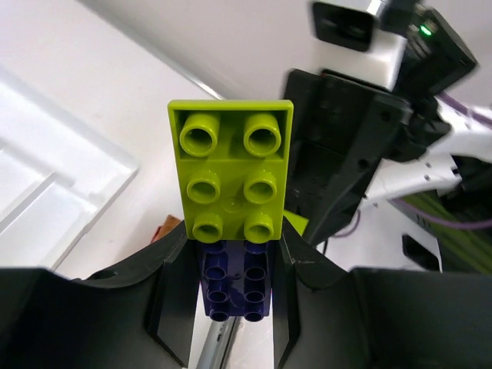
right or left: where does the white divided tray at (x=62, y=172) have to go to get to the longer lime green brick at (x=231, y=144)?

right

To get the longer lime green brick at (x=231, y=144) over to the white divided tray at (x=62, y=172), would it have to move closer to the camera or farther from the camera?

farther

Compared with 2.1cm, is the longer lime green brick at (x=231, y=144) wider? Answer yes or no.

Yes

